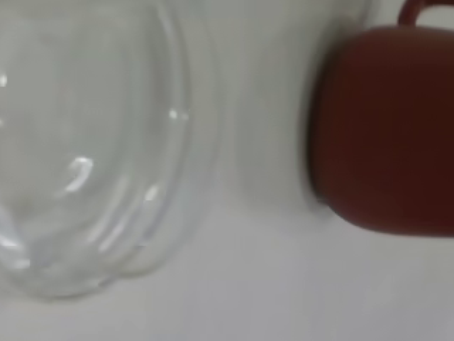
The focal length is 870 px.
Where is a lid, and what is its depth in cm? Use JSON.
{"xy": [75, 121], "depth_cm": 22.2}
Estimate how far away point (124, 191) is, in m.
0.245
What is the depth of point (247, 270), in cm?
32.5
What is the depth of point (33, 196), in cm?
21.1
